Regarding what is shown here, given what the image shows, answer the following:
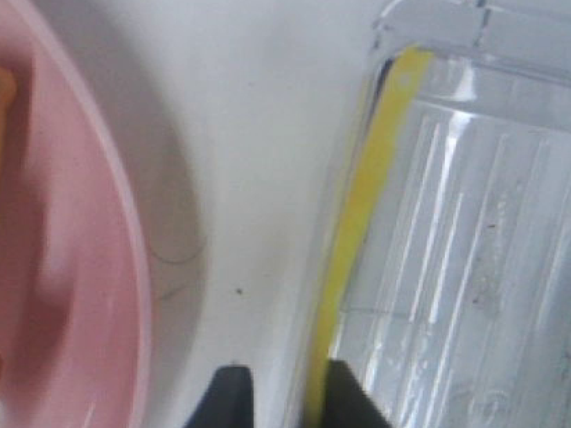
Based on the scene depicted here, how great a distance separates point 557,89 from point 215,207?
0.10m

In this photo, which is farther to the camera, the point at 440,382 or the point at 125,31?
the point at 440,382

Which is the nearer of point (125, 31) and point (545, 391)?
point (125, 31)

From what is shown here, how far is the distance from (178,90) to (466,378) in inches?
4.49

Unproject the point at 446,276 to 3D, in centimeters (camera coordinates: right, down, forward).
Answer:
(4.5, 1.8, 19.5)

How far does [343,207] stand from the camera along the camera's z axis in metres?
0.19

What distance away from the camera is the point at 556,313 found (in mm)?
199

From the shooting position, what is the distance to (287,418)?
0.20 m

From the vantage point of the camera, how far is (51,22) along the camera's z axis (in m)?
0.17

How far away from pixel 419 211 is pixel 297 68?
0.168 feet

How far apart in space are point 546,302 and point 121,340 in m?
0.12

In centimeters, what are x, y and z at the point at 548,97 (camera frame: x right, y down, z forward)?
(7.1, -3.1, 19.1)

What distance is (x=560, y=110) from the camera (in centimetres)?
19.2

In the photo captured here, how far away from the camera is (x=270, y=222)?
0.19 m

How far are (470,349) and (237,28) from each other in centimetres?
11.0

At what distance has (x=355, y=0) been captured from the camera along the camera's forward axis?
0.598ft

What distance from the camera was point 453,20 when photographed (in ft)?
0.61

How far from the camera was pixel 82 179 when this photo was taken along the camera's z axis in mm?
168

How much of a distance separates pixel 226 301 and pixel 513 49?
0.337 feet

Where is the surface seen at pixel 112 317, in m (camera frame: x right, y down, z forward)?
(-0.043, 0.026, 0.171)

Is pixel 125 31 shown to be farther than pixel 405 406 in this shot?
No
